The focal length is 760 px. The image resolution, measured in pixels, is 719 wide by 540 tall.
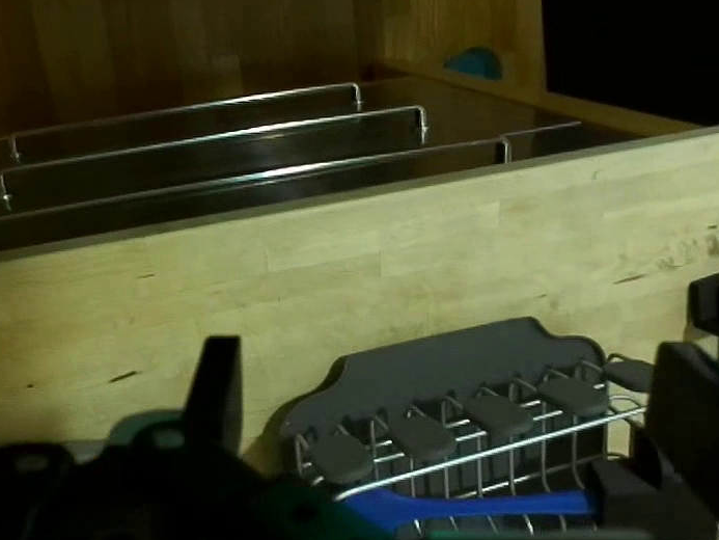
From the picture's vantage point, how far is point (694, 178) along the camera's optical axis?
68.5 cm

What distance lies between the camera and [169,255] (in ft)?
1.78

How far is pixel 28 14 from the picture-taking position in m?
1.26

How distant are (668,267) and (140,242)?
0.47 meters

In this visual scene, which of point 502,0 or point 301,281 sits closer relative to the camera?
point 301,281

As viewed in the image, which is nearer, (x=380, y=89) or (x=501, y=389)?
(x=501, y=389)

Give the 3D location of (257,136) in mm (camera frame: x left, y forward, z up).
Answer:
(131, 972, 171)

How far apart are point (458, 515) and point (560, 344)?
17.1 cm

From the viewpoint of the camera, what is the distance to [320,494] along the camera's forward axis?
0.09 m

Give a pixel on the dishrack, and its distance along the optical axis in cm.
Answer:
[449,362], 64.4 cm

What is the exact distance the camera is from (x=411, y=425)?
60.7cm

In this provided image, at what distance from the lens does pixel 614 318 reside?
704mm

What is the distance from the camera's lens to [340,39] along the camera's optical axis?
145.9 cm

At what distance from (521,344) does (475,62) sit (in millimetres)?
1001

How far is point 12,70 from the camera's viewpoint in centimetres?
128.0

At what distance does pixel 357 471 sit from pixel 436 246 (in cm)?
18.8

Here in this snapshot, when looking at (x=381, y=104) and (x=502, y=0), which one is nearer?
(x=381, y=104)

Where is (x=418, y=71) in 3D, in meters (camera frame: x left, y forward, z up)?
(-0.099, 1.325, 0.341)
